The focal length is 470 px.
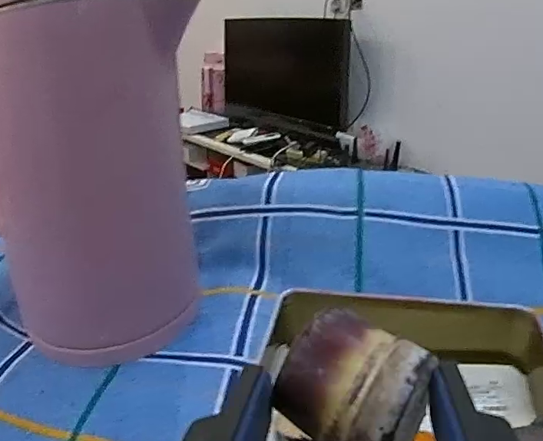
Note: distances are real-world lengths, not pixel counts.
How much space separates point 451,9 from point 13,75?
152.8 centimetres

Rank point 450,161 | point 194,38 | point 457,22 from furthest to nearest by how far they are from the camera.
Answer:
point 194,38 > point 450,161 > point 457,22

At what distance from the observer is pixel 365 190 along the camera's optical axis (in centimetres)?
38.4

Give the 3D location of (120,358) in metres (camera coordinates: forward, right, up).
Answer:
(0.275, -0.097, -0.083)

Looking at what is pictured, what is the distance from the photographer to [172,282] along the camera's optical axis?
0.960 feet

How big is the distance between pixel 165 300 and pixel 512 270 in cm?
25.8

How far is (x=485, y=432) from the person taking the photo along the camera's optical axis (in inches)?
3.09

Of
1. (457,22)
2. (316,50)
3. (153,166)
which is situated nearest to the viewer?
(153,166)

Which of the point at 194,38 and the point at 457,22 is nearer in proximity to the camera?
the point at 457,22

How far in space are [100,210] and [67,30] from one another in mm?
98

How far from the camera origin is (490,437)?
0.077m

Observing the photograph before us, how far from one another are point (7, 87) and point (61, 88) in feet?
0.115

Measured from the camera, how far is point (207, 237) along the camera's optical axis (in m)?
0.389

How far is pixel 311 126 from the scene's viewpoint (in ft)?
6.099

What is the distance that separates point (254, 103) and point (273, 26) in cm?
37.4

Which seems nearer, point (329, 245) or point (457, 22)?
point (329, 245)

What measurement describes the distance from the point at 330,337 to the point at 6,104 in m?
0.213

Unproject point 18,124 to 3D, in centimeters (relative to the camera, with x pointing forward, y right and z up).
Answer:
(22.2, -13.7, 5.2)

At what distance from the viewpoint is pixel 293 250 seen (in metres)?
0.364

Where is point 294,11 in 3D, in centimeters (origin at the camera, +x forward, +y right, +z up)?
(195.6, 7.4, 93.3)

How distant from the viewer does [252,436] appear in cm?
9.4

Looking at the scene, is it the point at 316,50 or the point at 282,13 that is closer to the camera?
the point at 316,50

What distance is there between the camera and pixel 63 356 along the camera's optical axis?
0.272 metres
